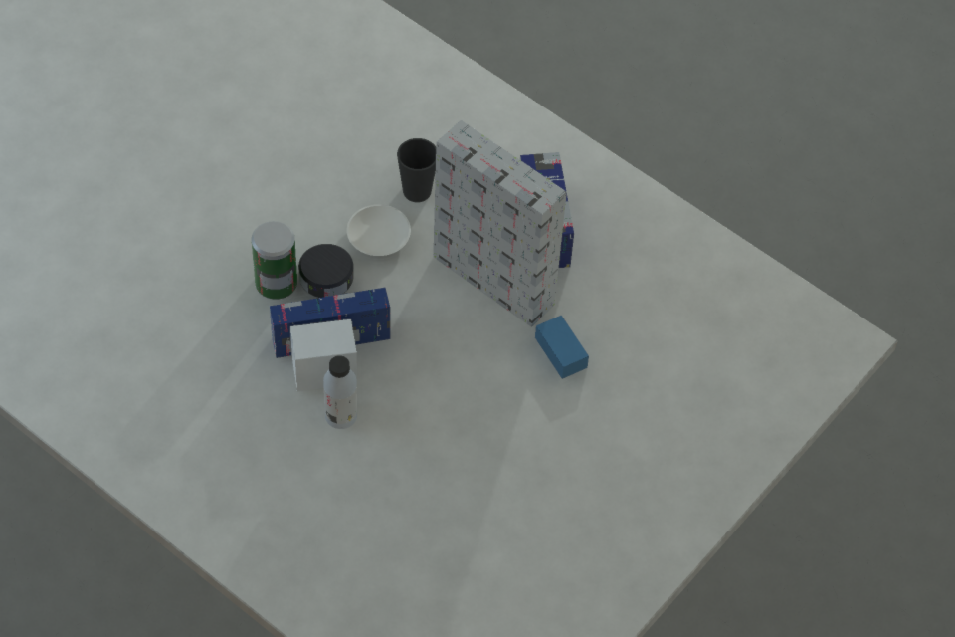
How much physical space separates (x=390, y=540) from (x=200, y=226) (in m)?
0.638

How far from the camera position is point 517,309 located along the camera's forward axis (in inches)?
132.91

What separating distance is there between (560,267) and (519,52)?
53.48 inches

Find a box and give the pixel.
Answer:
[336, 308]

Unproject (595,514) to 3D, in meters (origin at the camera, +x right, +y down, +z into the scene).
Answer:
(0.172, 0.285, 3.205)

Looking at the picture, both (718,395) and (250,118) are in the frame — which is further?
(250,118)

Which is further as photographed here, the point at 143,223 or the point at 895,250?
the point at 895,250

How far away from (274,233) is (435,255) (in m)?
0.274

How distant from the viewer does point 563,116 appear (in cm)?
461.7

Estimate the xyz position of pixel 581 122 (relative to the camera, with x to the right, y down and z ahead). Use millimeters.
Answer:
(218, -410, 4610)

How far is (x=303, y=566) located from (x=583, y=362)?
0.533m

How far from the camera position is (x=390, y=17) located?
3732 mm

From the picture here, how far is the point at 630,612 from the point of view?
3.117 m

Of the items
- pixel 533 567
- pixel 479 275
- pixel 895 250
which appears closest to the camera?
pixel 533 567

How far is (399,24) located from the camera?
372.4 cm

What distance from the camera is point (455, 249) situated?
338.8cm

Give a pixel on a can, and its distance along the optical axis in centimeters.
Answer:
[275,260], 330.8 centimeters

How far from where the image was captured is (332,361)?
3171 mm

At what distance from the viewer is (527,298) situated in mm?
3332
